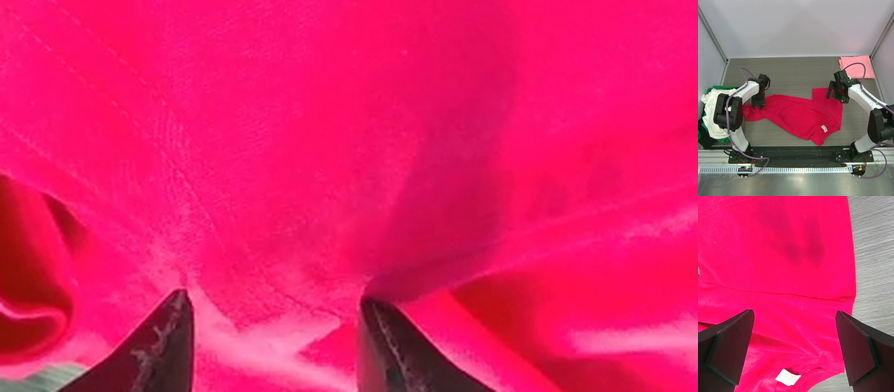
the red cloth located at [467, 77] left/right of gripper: right
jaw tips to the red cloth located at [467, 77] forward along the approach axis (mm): 17
